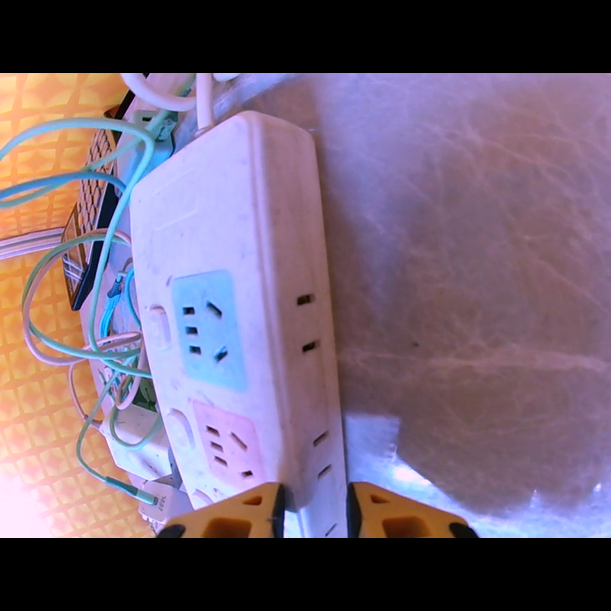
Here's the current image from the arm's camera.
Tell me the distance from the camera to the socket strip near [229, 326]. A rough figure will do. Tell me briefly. 9 centimeters or so.
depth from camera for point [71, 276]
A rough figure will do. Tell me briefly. Estimated at 28 centimeters.
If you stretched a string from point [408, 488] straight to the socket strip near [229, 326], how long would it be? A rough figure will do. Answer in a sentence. I'd say 8 centimeters.
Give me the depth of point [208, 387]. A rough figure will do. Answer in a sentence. The depth is 10 centimeters.
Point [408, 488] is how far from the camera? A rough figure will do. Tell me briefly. 9 centimeters.
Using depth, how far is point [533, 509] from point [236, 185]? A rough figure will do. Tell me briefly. Somewhere around 13 centimeters.
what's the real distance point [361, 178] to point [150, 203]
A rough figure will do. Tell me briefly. Straight line: 8 centimeters.
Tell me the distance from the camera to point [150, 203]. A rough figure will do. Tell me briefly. 10 centimeters or so.
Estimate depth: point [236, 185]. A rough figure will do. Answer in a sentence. That's 8 centimeters.
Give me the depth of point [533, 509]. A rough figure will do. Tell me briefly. 7 centimeters, roughly.
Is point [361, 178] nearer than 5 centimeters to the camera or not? No
